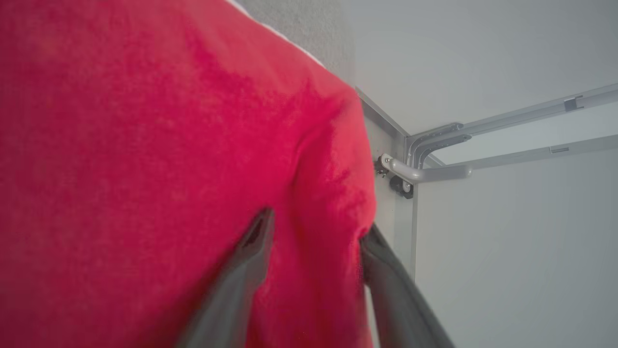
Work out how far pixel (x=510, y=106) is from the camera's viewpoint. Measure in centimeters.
around 60.1 centimeters
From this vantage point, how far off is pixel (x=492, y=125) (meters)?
around 0.653 meters
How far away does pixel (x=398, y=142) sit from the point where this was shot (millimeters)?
around 865 millimeters
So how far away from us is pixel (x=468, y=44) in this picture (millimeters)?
around 473 millimeters
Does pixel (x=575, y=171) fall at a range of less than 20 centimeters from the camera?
no
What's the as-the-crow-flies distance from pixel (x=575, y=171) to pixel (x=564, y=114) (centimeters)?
around 16.2 centimeters
